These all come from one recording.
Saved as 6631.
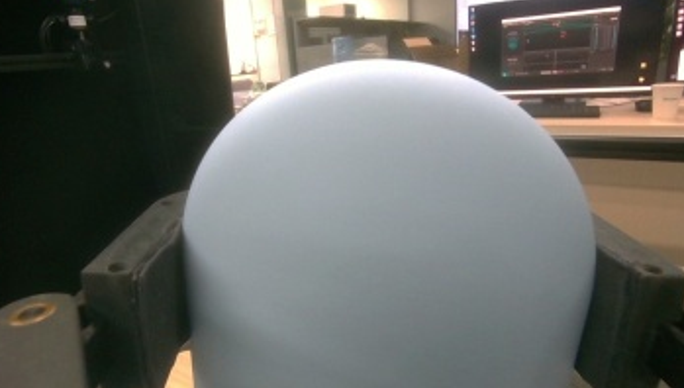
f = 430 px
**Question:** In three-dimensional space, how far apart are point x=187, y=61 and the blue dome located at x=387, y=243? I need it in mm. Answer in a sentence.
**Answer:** The Euclidean distance from point x=187, y=61 to the blue dome located at x=387, y=243 measures 1330 millimeters.

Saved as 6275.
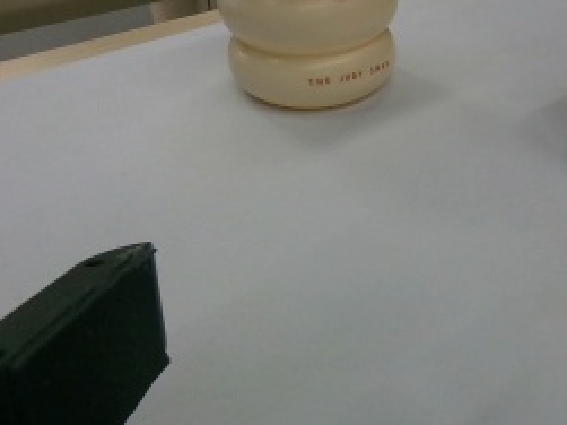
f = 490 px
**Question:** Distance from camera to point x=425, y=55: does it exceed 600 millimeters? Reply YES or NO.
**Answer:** NO.

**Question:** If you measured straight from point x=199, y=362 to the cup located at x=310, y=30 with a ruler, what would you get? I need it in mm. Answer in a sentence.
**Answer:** Between point x=199, y=362 and the cup located at x=310, y=30, the distance is 175 millimeters.

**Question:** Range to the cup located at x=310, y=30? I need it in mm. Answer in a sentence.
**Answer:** The distance from the camera to the cup located at x=310, y=30 comes out to 258 millimeters.

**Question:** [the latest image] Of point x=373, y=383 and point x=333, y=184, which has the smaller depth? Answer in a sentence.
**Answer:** The nearer to the camera, of point x=373, y=383 and point x=333, y=184, is point x=373, y=383.

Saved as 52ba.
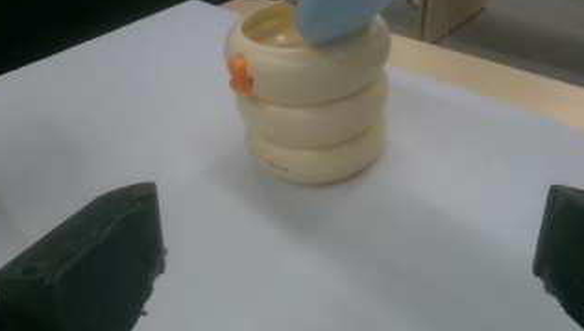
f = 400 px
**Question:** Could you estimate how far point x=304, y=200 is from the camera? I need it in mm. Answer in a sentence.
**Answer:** The z-distance from the camera to point x=304, y=200 is 272 millimeters.

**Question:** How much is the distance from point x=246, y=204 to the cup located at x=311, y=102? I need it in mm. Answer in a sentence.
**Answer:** The Euclidean distance from point x=246, y=204 to the cup located at x=311, y=102 measures 87 millimeters.

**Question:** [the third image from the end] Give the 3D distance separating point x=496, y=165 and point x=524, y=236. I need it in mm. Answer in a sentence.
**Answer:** The distance from point x=496, y=165 to point x=524, y=236 is 12 millimeters.

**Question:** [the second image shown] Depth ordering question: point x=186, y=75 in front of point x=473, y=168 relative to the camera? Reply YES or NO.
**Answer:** NO.

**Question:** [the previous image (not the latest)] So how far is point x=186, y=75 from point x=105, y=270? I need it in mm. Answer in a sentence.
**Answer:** As the crow flies, point x=186, y=75 to point x=105, y=270 is 280 millimeters.

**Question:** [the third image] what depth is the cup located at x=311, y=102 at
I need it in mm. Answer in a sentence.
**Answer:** Relative to the camera, the cup located at x=311, y=102 sits at a depth of 232 millimeters.

